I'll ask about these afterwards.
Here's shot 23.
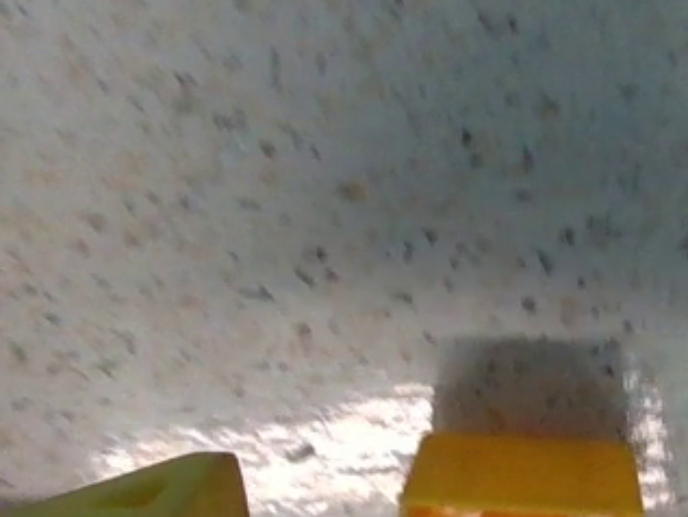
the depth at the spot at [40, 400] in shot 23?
15.0 centimetres

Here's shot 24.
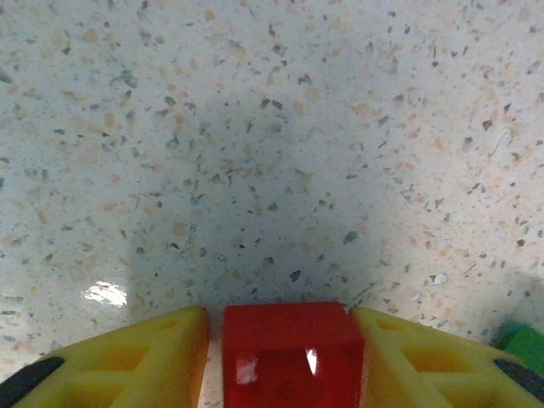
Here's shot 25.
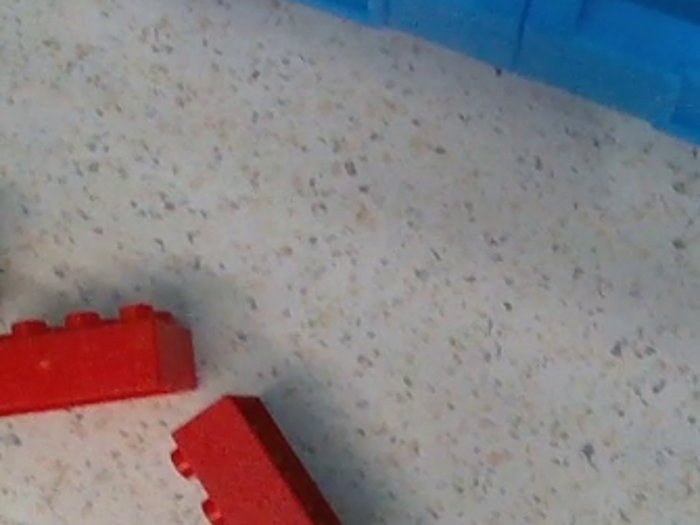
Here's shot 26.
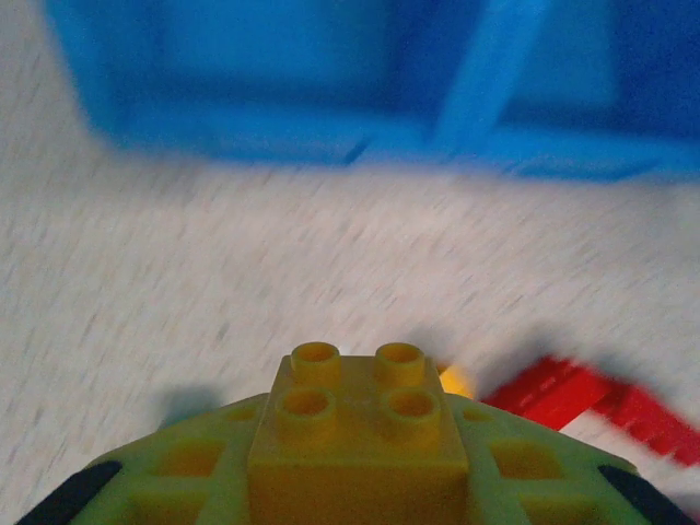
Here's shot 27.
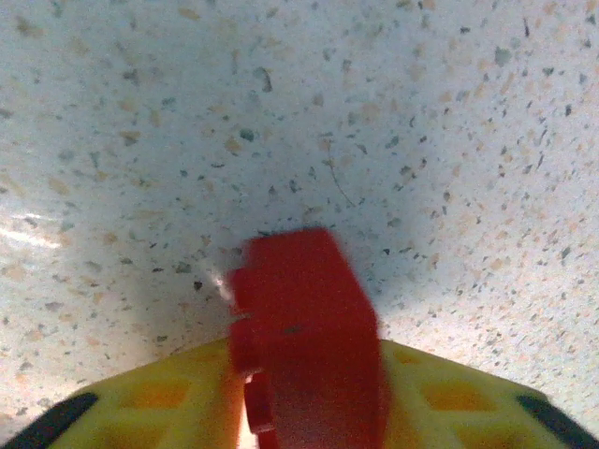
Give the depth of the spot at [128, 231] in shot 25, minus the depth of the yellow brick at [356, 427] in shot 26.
20.0 centimetres

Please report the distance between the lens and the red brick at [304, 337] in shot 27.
5.3 centimetres

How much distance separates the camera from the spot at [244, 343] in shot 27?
6.2 centimetres

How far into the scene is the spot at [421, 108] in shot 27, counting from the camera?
7.8 centimetres

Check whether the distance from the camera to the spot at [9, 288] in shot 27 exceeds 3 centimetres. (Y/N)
Y

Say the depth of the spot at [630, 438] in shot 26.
26.2 centimetres

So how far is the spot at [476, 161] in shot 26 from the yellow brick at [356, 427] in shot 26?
16.9 centimetres

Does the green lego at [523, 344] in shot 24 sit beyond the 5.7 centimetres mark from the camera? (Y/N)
Y

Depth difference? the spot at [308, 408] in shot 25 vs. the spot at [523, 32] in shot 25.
4.4 centimetres

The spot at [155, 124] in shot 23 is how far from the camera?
13.2 centimetres

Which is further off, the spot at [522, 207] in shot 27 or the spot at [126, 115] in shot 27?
the spot at [522, 207] in shot 27

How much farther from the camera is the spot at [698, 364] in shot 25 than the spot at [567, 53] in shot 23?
11.9 centimetres

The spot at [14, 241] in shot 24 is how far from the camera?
8.2 centimetres

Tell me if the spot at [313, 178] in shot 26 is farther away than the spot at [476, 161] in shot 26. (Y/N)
Y

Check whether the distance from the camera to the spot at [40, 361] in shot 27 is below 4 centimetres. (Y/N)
N

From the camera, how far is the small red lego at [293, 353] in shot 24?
7.2 centimetres

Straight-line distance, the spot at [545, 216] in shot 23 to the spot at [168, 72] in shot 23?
5.9 centimetres

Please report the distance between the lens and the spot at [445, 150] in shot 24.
9.1 centimetres

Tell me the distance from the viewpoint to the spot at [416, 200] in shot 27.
8.9 centimetres

